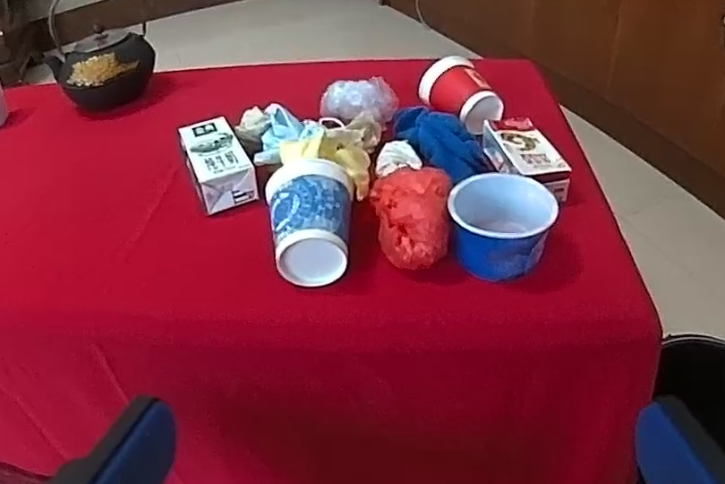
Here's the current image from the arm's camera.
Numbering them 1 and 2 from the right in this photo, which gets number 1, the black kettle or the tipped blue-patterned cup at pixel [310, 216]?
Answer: the tipped blue-patterned cup
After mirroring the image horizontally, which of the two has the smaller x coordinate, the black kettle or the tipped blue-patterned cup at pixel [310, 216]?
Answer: the tipped blue-patterned cup
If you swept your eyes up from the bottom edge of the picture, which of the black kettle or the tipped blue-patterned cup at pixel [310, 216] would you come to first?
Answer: the tipped blue-patterned cup
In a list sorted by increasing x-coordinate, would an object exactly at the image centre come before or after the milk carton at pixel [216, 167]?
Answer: after
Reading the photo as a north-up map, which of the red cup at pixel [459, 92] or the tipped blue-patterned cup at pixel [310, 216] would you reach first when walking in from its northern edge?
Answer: the red cup
